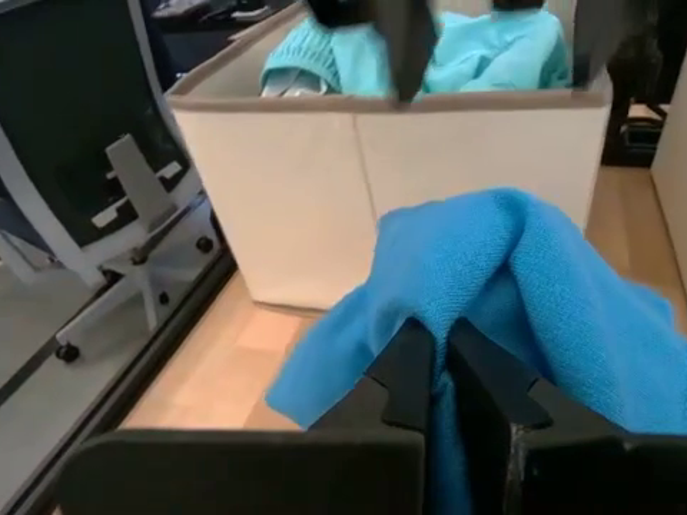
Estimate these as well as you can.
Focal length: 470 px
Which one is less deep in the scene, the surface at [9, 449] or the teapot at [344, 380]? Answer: no teapot in view
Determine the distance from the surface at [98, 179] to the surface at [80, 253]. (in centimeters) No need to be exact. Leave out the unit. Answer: 21
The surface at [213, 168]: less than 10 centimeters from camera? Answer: no
